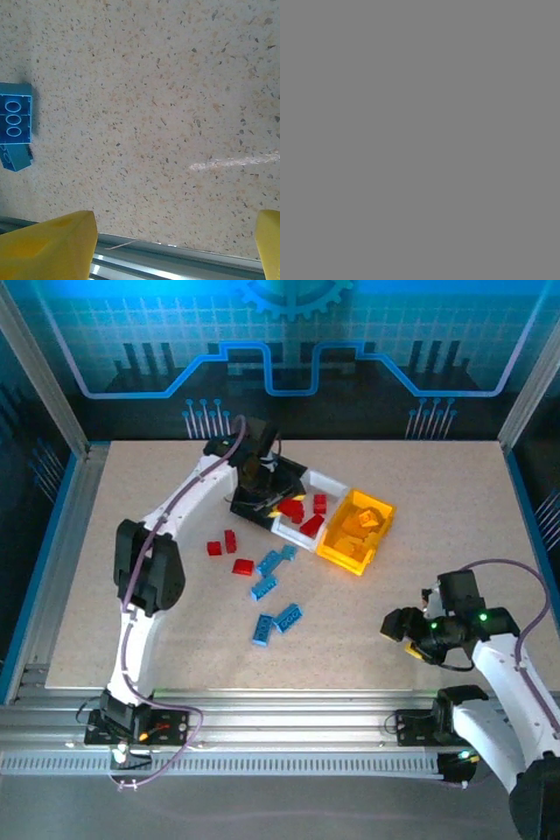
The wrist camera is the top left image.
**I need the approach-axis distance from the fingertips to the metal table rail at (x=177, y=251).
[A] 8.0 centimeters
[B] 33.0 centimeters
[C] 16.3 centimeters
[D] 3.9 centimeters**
[A] 8.0 centimeters

